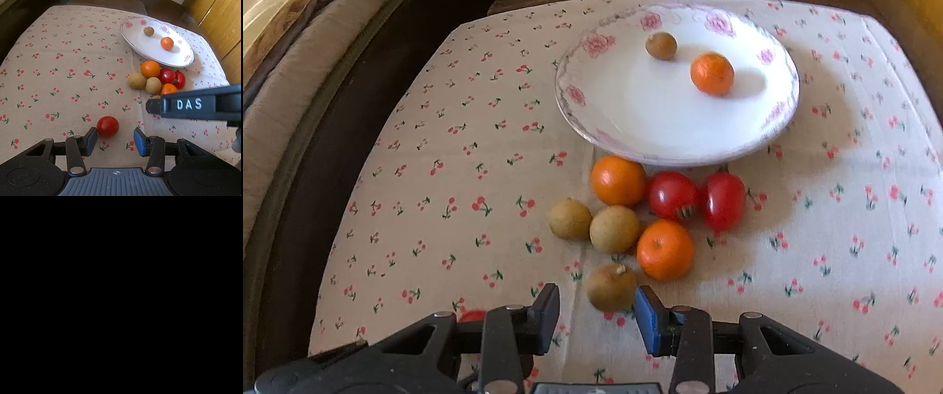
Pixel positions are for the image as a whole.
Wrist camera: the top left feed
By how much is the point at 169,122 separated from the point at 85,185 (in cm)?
18.5

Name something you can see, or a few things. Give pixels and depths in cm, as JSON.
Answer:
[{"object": "red tomato", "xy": [108, 127], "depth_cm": 15.4}]

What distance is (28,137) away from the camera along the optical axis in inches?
5.42

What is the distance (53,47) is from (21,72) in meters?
0.08

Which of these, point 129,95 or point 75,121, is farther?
point 129,95

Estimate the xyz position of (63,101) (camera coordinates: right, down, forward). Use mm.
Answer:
(-81, 5, 177)

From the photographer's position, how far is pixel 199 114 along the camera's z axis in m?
0.07

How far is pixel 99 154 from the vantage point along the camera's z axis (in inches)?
6.17

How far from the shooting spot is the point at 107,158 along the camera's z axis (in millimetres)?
157

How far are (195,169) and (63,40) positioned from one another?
0.28 metres

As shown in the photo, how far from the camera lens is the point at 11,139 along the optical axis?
12.7cm

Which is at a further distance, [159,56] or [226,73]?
[226,73]

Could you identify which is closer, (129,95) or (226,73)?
(129,95)

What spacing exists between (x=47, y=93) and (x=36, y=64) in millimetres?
67

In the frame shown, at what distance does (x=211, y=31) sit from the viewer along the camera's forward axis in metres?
0.74

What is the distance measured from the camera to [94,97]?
19.4 centimetres

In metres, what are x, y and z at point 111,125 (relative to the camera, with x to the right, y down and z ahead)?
(-0.011, 0.032, 0.156)

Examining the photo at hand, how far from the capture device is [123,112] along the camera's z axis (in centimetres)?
19.5
